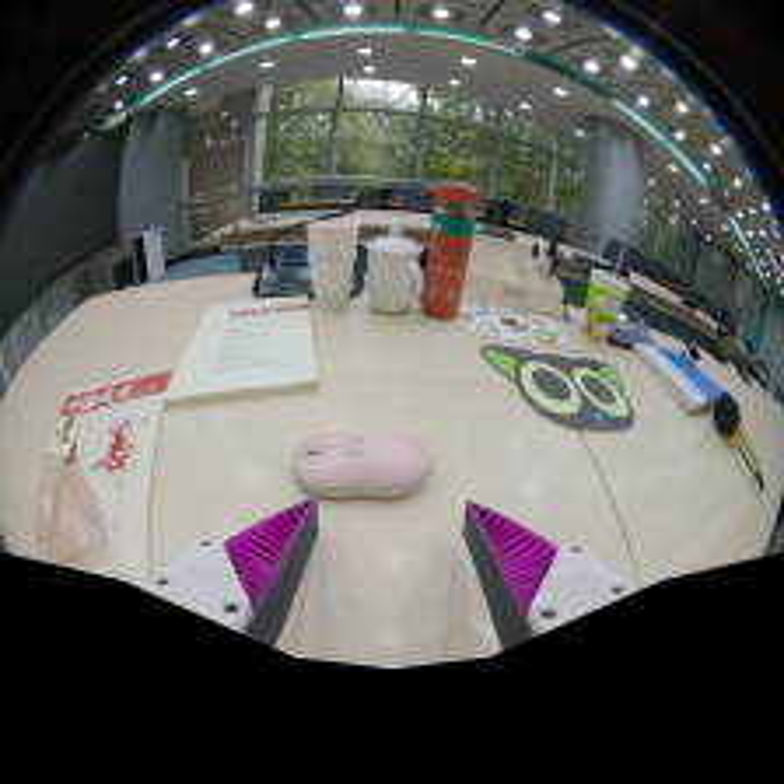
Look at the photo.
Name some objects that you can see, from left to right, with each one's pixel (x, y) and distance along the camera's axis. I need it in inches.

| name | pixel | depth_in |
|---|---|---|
| white paper notepad | [243, 348] | 13.8 |
| black desk microphone | [285, 281] | 20.1 |
| white paper cup | [330, 274] | 16.8 |
| cat face mouse pad | [369, 460] | 8.4 |
| white ceramic mug | [393, 264] | 16.4 |
| red bottle | [456, 201] | 14.4 |
| sticker sheet | [481, 320] | 19.5 |
| cat face mouse pad | [579, 393] | 13.9 |

